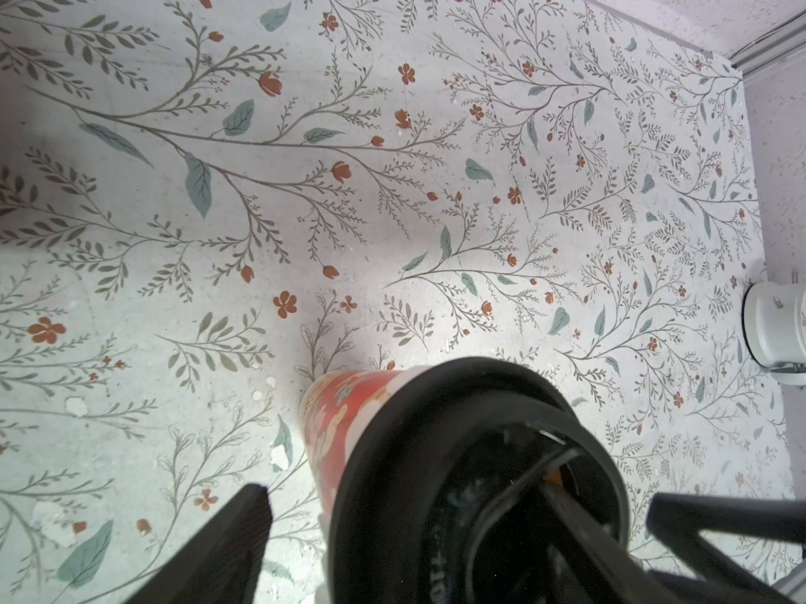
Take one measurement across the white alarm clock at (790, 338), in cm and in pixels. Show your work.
True span ≈ 12.6 cm
Edge pixels: (790, 284), (790, 384)
Apparent span = 384 − 284 = 100 px
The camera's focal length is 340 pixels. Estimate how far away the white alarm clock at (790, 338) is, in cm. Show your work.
Distance = focal length × true span / apparent span = 340 × 12.6 / 100 = 42.8 cm
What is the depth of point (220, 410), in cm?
20.9
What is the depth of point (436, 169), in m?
0.272
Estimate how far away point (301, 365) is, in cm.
22.8
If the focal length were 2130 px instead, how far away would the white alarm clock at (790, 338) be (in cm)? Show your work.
Distance = focal length × true span / apparent span = 2130 × 12.6 / 100 = 268.4 cm
